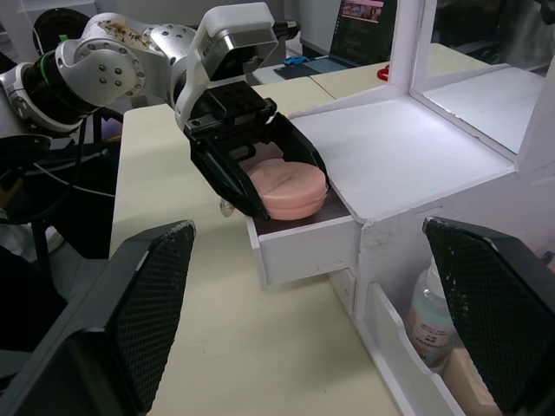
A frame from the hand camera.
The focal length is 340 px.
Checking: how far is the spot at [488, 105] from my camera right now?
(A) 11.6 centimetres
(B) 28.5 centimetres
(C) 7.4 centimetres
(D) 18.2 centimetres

(B)

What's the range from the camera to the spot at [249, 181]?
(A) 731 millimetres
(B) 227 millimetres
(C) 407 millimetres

(B)

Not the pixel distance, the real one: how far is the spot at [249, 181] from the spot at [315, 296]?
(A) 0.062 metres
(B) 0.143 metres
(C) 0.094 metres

(B)

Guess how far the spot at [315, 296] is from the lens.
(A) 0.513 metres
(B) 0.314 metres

(B)

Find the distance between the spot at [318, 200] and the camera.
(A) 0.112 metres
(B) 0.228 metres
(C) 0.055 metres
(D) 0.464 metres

(B)

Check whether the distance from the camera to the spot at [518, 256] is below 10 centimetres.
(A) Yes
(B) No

(A)

